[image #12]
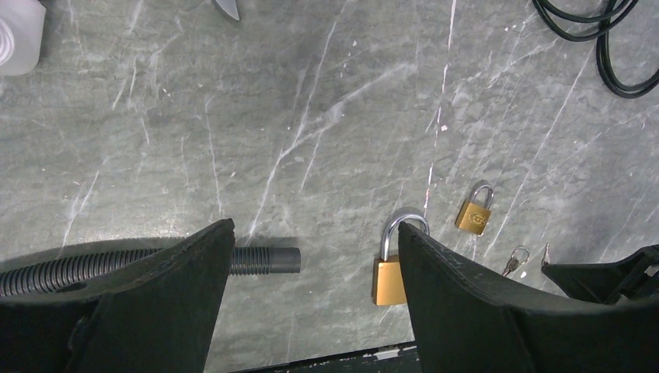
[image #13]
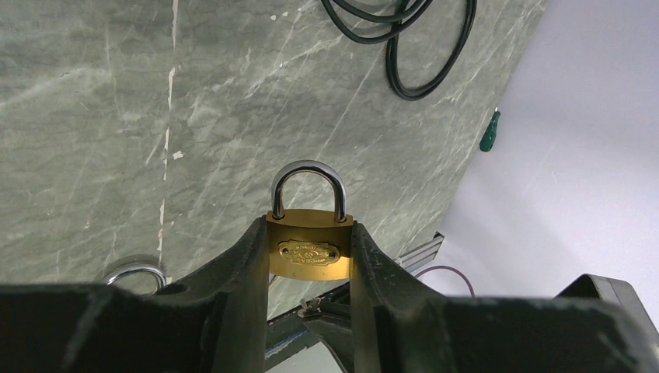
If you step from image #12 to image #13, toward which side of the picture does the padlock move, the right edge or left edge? left edge
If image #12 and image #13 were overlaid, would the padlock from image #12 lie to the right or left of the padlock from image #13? right
